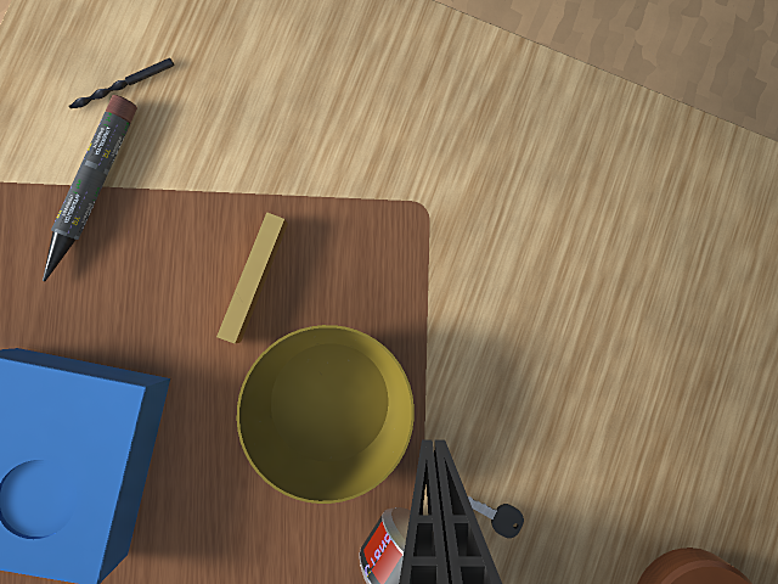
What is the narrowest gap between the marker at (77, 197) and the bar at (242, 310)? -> 116 millimetres
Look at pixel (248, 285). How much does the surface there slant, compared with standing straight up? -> 89 degrees
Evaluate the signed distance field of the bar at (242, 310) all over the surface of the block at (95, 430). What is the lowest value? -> 47 millimetres
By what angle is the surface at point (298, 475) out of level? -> 68 degrees
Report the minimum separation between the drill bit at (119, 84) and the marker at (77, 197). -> 8 millimetres
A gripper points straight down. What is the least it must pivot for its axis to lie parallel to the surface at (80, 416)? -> 90 degrees
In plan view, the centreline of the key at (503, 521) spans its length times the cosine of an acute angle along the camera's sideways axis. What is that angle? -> 30 degrees
